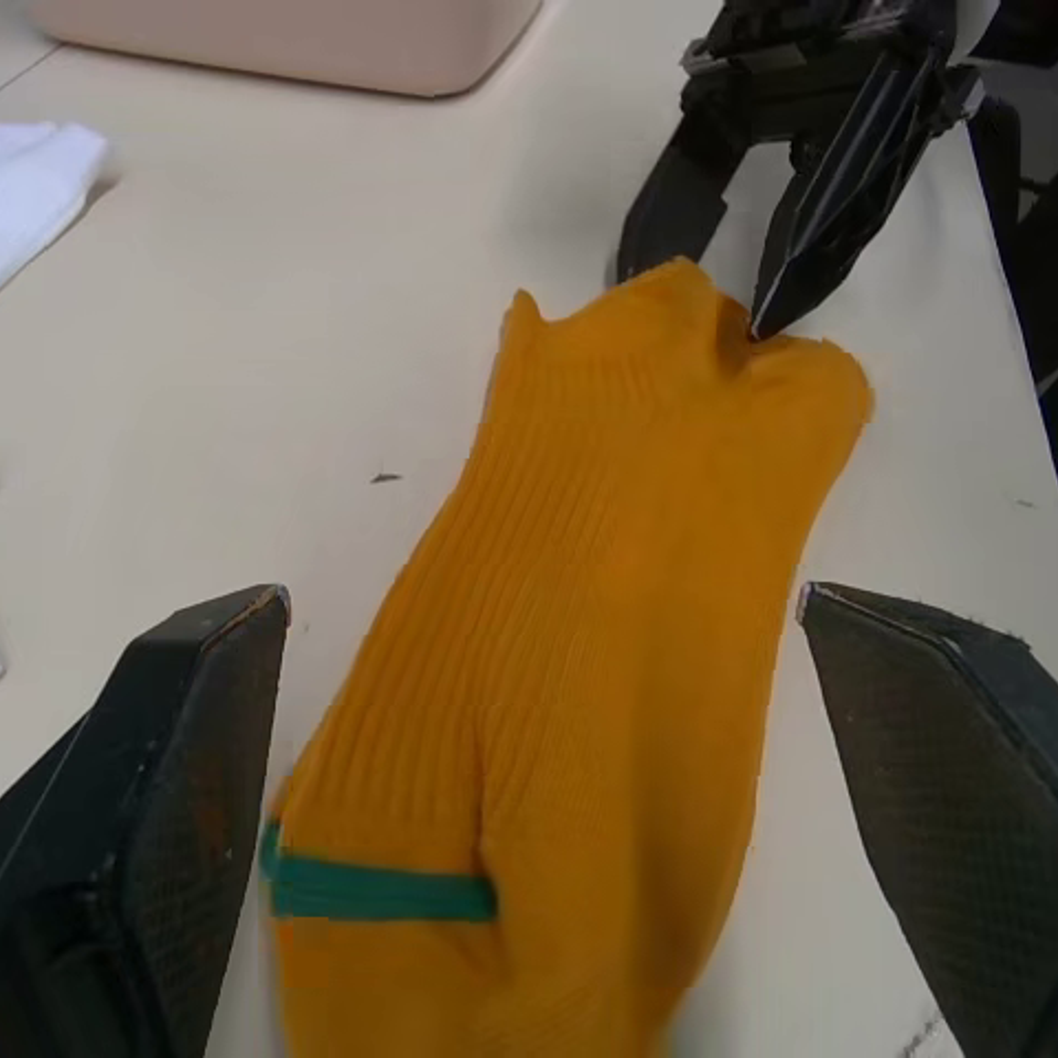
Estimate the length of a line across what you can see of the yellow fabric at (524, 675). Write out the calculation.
Real span ≈ 7.8 cm
Edges: (381, 608), (754, 784)
Span in the image = sqrt((754 - 381)^2 + (784 - 608)^2) = 412 px
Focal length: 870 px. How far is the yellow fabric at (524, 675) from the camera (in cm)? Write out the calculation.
Distance from the camera = focal length * real span / span in the image = 870 * 7.8 / 412 = 16.5 cm
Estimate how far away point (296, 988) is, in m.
0.133
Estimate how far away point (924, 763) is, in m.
0.076
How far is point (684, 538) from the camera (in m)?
0.193
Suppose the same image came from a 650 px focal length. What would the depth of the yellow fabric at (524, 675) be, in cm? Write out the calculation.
Distance from the camera = focal length * real span / span in the image = 650 * 7.8 / 412 = 12.3 cm
